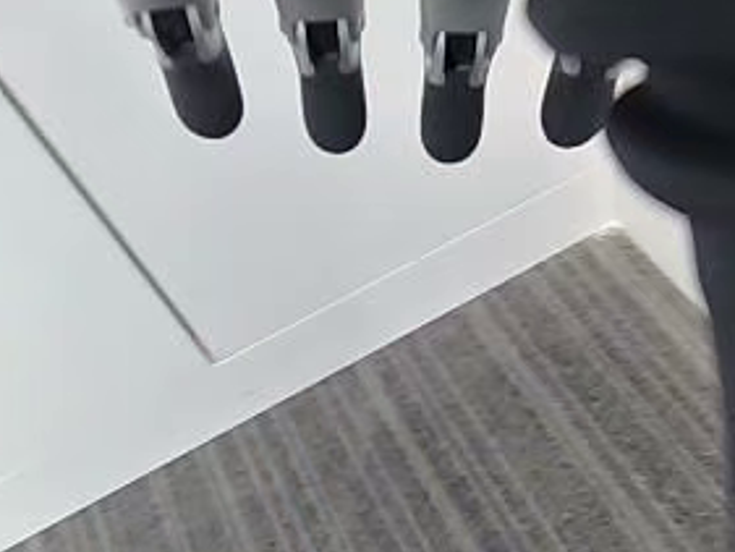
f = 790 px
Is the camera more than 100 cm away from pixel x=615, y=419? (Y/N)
N.

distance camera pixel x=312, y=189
60.9 cm.

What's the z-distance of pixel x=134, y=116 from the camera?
51.7 cm.

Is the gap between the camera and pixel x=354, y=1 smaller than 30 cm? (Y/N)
Y.

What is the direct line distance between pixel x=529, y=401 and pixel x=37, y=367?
40.0 cm.

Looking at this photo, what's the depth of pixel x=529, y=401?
69.6 cm.

